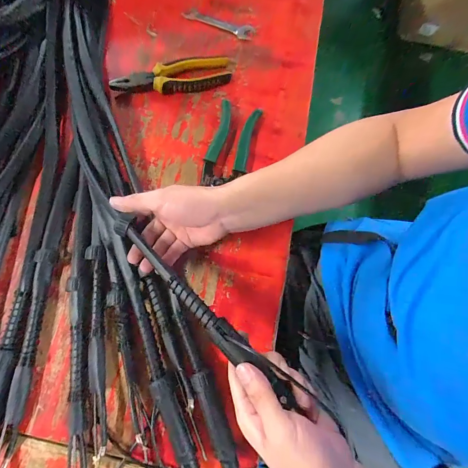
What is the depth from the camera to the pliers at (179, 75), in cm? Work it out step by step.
Edge pixels: (108, 82), (232, 72)
True size across the line of sight: about 20.8 cm
Apparent size = sqrt((232 - 108)^2 + (82 - 72)^2) = 124 px
Focal length: about 290 px
Distance from the camera = focal length * true size / apparent size = 290 * 20.8 / 124 = 48.6 cm
